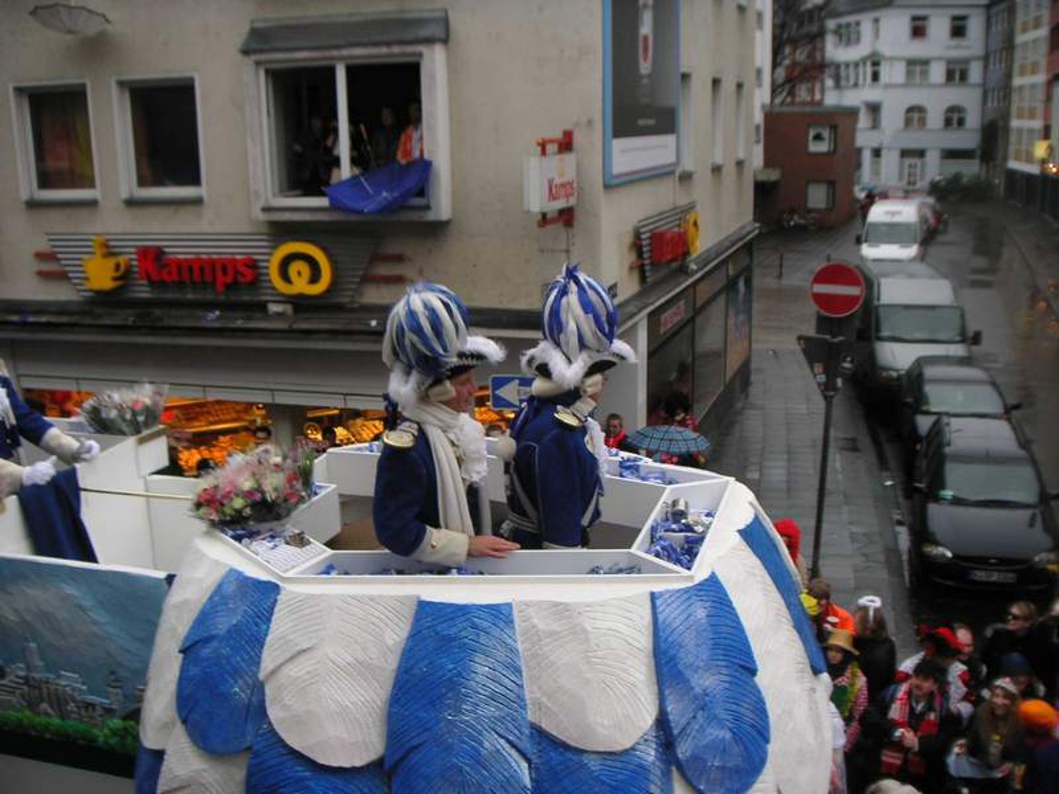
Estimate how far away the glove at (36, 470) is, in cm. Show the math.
Edges: (21, 477), (56, 470)
True span ≈ 14.2 cm
Span in pixels = √((56 - 21)² + (477 - 470)²) = 36 px
Focal length ≈ 1160 px
Distance from the camera = focal length × true span / span in pixels = 1160 × 14.2 / 36 = 457.6 cm
